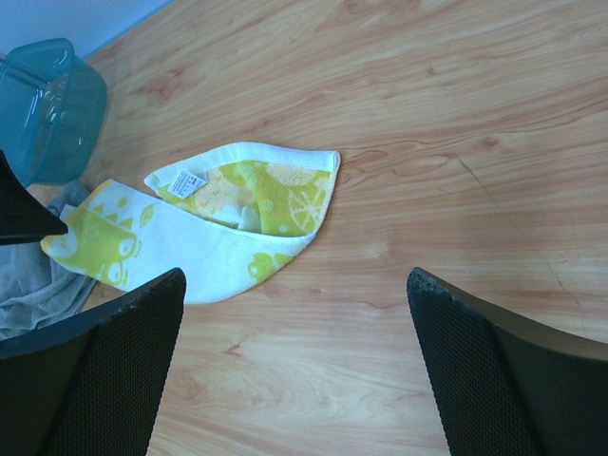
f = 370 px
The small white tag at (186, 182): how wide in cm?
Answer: 2.4 centimeters
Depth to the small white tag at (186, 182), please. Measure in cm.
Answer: 39.8 centimeters
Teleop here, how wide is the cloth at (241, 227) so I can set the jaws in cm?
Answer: 15.5 centimeters
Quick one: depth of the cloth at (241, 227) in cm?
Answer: 36.5 centimeters
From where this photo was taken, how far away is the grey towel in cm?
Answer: 52.6 centimeters
